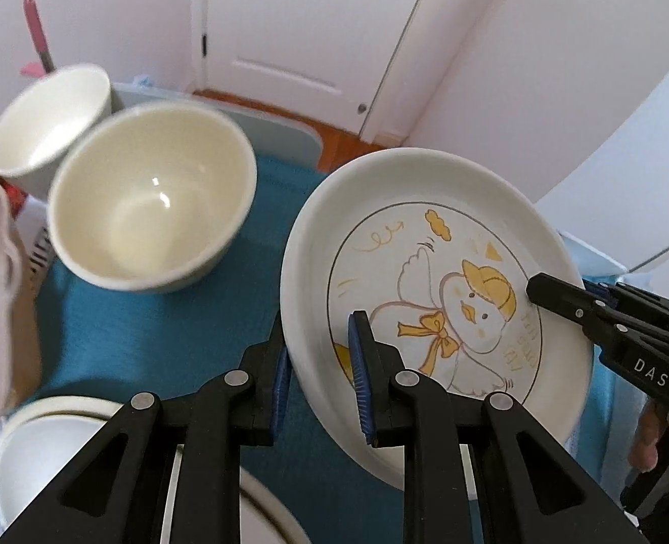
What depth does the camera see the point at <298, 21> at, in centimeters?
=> 77.1 cm.
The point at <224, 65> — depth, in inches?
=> 38.3 in.
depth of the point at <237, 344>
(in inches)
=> 7.2 in.
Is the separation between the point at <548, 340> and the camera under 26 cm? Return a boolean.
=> True
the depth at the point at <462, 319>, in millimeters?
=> 154 mm.
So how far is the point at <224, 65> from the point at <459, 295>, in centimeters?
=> 125.9 cm.
